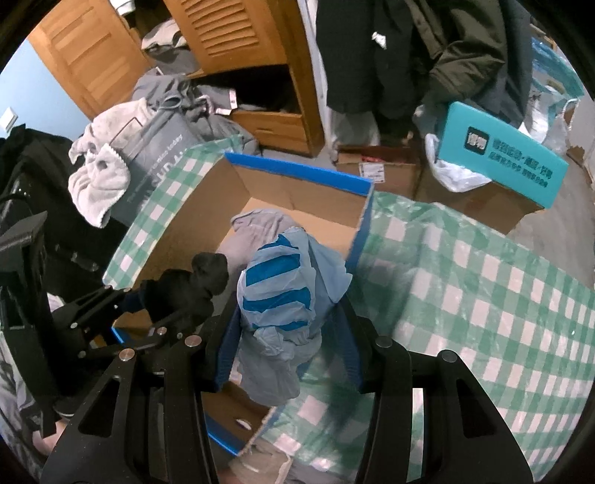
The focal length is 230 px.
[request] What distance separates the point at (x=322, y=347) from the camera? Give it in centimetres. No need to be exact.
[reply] approx. 26 cm
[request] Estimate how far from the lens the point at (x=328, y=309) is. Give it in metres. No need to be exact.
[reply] approx. 0.11 m
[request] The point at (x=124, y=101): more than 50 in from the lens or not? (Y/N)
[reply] N
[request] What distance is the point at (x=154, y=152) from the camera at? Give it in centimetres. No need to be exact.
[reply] approx. 48 cm
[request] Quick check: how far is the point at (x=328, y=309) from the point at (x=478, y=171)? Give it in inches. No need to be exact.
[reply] approx. 19 in
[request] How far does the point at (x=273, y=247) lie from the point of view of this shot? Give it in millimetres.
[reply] approx. 102 mm
